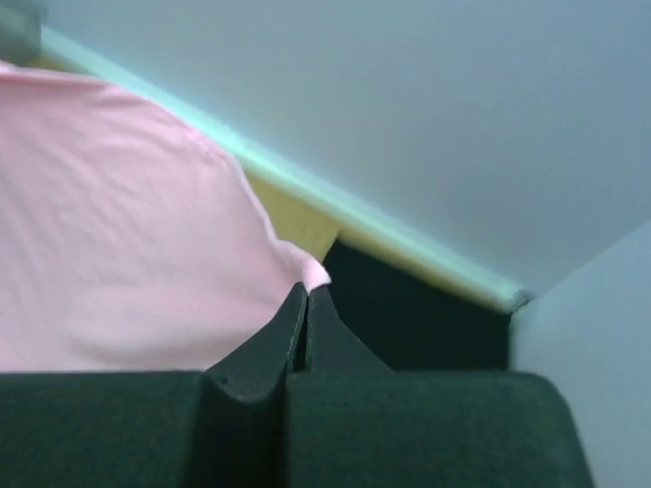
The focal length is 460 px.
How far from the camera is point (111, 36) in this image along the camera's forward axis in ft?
2.402

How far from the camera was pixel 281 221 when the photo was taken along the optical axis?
73.8 centimetres

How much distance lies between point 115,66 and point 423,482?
0.891m

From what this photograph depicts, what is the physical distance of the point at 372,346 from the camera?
61.9cm

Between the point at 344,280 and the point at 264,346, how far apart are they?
0.575 meters

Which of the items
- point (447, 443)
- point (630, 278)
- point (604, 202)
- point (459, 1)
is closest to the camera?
point (447, 443)

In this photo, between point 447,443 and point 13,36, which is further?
point 13,36

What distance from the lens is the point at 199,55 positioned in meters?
0.682

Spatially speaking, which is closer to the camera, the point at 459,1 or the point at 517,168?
the point at 459,1

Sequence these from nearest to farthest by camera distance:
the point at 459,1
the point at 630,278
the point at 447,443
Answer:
the point at 447,443 → the point at 459,1 → the point at 630,278

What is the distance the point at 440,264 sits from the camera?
769 millimetres

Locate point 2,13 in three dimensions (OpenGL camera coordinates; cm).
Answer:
(-53.1, 38.0, -74.3)

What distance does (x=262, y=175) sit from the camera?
0.779 meters

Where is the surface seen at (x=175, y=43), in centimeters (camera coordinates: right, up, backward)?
(-22.7, 30.3, -68.6)

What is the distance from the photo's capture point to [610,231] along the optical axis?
591mm

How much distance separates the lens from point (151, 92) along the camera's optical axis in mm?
779

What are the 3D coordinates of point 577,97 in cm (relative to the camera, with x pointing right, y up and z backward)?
(27.2, 15.9, -48.9)

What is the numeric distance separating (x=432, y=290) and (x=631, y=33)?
43.9cm

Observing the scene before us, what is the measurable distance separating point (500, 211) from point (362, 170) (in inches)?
8.28

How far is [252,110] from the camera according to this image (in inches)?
28.24

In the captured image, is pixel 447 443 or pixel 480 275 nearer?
pixel 447 443

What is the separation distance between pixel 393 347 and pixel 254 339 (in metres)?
0.549

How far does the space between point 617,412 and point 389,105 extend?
42.7 centimetres
